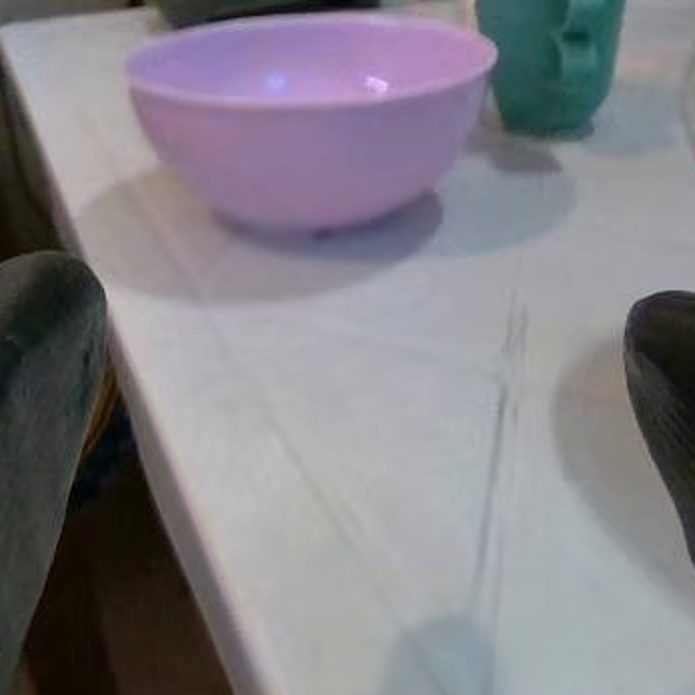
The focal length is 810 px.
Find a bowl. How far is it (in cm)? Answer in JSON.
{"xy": [307, 117], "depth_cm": 24.7}
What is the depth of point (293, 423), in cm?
21.6
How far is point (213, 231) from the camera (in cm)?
31.7
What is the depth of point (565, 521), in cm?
18.3
